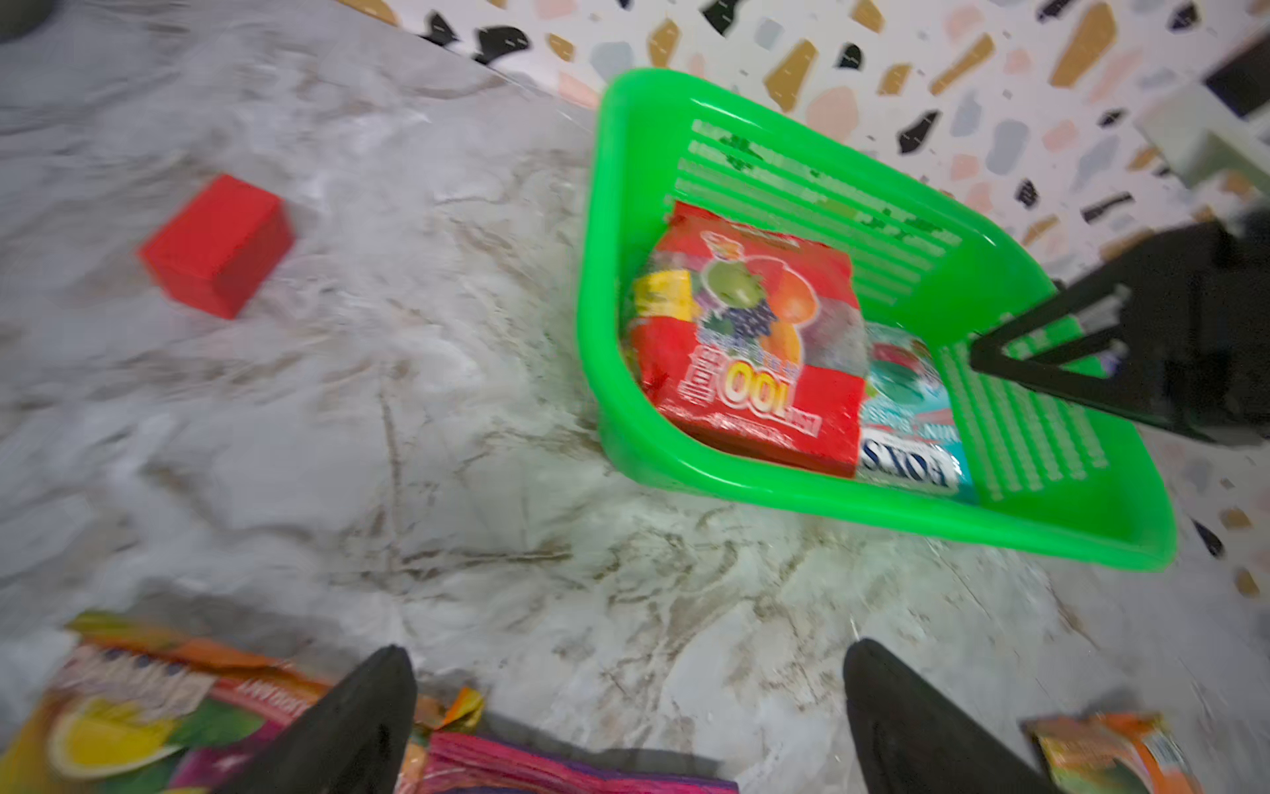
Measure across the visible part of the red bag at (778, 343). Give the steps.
Physical size: about 14.6 cm
Endpoints: (632, 311), (868, 364)
Size in the image = sqrt((868 - 632)^2 + (364 - 311)^2) = 242 px
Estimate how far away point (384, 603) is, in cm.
18.8
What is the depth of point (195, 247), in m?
0.196
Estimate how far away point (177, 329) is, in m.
0.205
